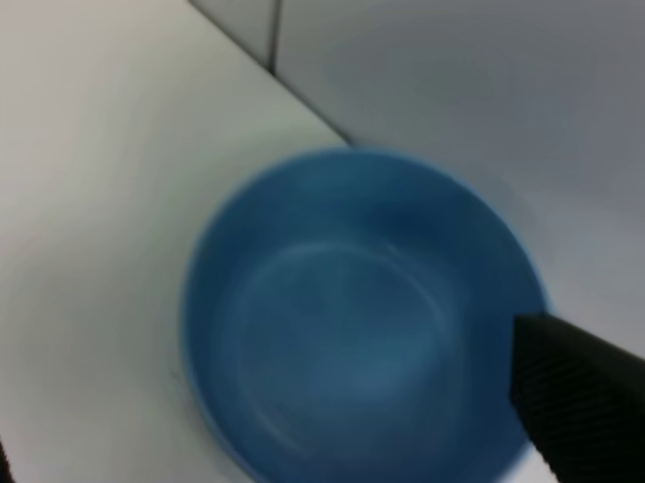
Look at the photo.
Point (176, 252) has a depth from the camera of 28 cm.
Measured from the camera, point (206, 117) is 32 cm away.
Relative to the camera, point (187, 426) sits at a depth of 24 cm.
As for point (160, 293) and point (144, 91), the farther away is point (144, 91).
